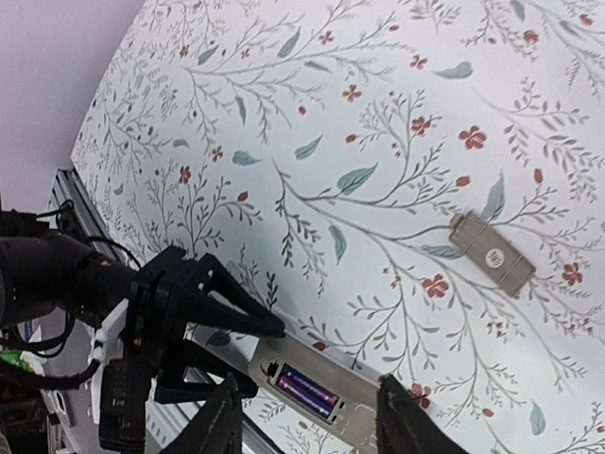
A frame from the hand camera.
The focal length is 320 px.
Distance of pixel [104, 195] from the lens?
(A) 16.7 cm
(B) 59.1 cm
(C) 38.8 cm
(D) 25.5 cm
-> C
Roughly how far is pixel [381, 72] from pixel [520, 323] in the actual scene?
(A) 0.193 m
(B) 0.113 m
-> A
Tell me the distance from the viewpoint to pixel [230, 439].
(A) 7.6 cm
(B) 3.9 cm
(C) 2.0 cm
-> A
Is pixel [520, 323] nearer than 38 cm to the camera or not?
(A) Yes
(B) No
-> A
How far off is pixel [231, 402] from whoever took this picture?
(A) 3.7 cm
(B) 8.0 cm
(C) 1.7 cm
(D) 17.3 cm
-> B
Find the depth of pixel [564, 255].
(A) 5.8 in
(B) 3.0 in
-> A
